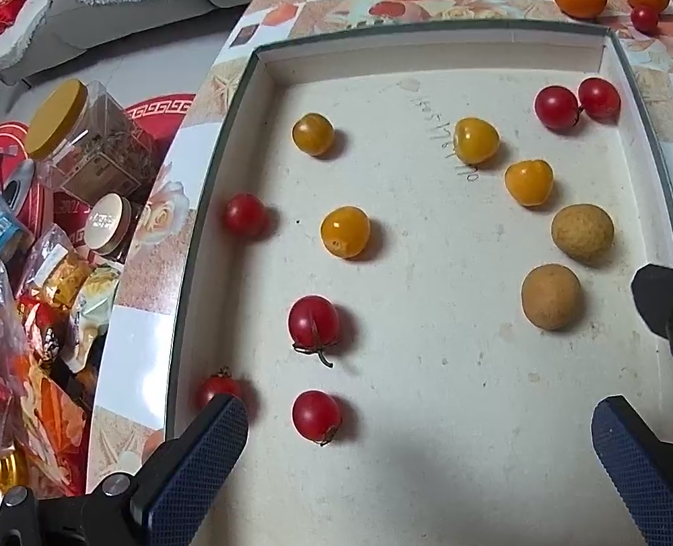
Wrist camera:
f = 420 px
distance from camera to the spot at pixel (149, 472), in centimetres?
7.5 cm.
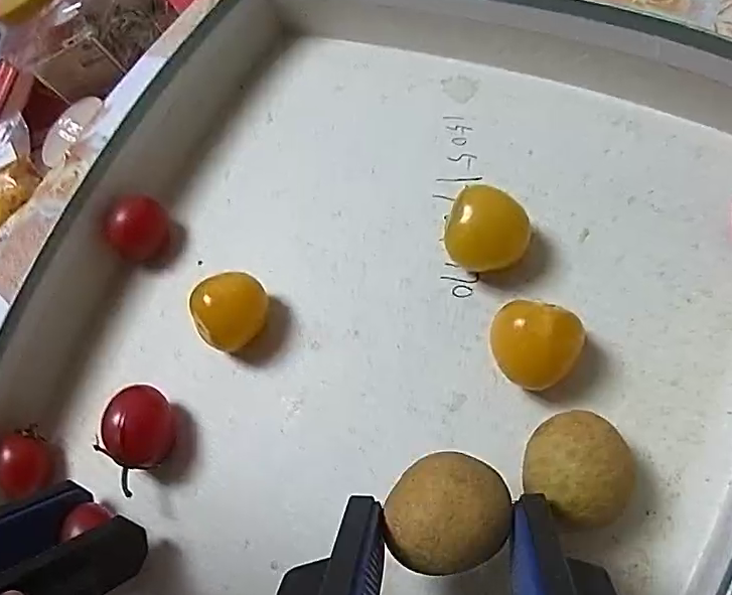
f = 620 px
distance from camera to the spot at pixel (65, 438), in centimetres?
19.3 cm.
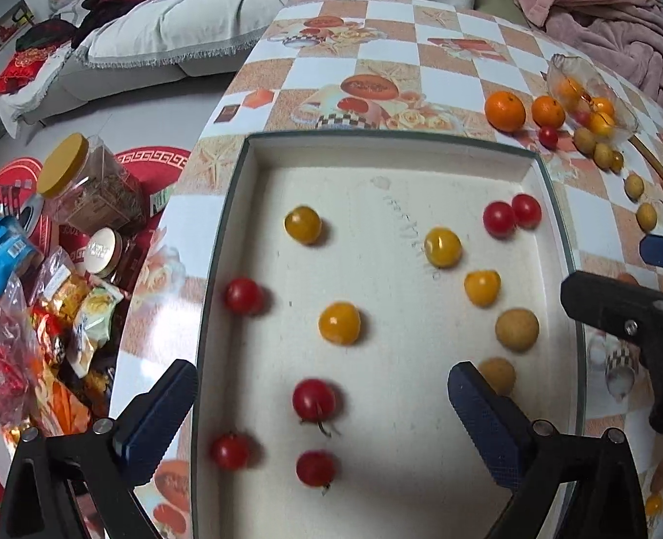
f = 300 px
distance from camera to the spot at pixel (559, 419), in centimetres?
12.9 cm.
